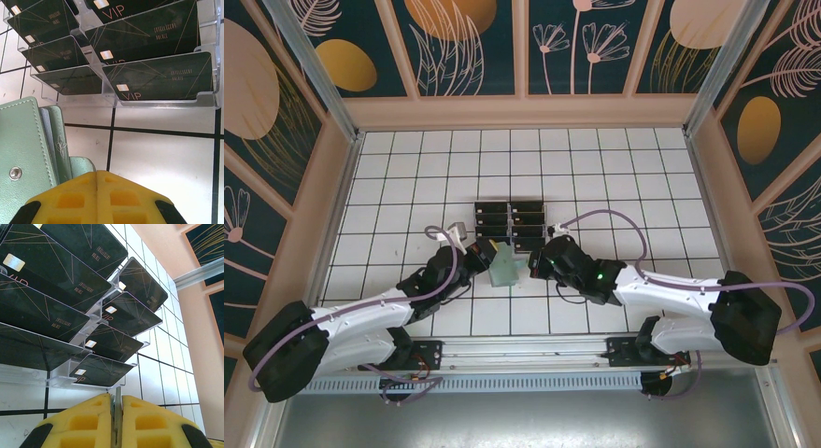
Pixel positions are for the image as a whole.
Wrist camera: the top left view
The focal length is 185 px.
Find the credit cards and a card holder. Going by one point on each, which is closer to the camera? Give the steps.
Credit cards: at (153, 79), depth ≈ 15.4 cm
Card holder: at (14, 149), depth ≈ 12.9 cm
Depths: 12.9 < 15.4
Closer to the camera: card holder
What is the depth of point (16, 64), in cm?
36.3
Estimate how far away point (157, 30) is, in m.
0.130
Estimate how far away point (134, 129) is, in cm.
19.2
